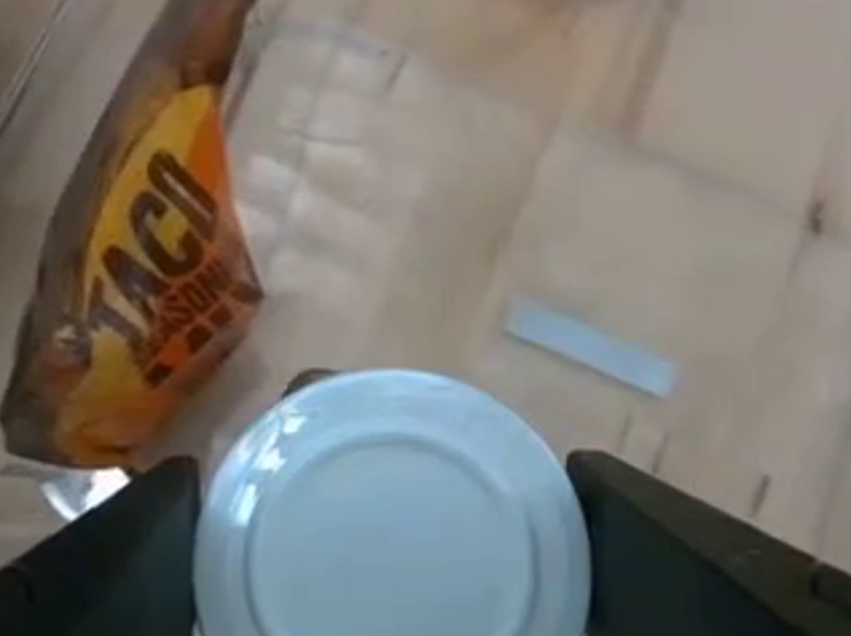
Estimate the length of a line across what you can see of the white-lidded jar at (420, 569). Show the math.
Real size ≈ 4.3 cm
Endpoints: (197, 587), (588, 557)
Size in the image = √((588 - 197)² + (587 - 557)²) = 392 px
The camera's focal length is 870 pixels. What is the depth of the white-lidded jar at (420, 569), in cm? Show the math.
Depth = focal length × real size / size in the image = 870 × 4.3 / 392 = 9.5 cm
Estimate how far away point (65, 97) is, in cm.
22.8
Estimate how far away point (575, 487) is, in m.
0.100
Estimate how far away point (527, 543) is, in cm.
9.3
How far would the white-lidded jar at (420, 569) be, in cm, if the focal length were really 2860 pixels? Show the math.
Depth = focal length × real size / size in the image = 2860 × 4.3 / 392 = 31.4 cm
